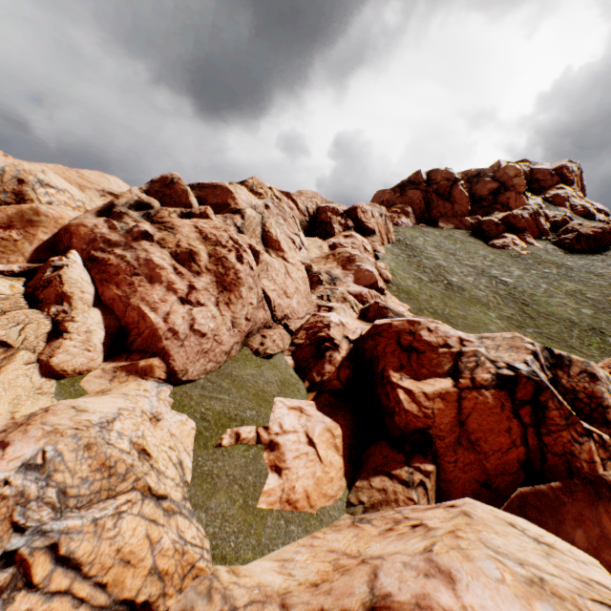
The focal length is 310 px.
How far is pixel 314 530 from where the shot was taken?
8.48m

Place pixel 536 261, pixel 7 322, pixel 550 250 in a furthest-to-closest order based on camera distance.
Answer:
pixel 550 250, pixel 536 261, pixel 7 322

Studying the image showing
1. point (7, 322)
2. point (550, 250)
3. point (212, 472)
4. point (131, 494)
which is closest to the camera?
point (131, 494)

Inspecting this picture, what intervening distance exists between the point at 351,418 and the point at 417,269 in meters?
29.1

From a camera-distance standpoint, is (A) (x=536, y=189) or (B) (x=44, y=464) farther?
(A) (x=536, y=189)

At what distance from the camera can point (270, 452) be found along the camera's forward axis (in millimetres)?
9680

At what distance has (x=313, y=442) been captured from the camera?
402 inches

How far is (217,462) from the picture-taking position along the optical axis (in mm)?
8977

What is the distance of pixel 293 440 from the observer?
10039 millimetres

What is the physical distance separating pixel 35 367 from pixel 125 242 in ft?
18.9

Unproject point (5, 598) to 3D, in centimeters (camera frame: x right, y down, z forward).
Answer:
(-427, 416, 435)

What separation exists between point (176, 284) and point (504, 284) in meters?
38.4

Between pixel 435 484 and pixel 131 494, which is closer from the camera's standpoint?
pixel 131 494

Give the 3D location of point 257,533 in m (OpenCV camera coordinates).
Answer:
(-1.25, 5.92, 7.94)

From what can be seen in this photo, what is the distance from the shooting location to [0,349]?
920 centimetres

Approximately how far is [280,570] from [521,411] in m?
9.34

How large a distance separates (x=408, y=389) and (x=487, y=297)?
28.2 meters

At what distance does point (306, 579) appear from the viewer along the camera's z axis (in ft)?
21.3

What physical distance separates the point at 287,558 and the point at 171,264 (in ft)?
34.5

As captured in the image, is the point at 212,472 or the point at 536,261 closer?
the point at 212,472

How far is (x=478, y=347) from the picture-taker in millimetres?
12383

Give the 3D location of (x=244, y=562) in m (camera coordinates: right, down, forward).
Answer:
(-1.46, 6.21, 7.38)

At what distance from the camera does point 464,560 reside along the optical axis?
5.37 metres
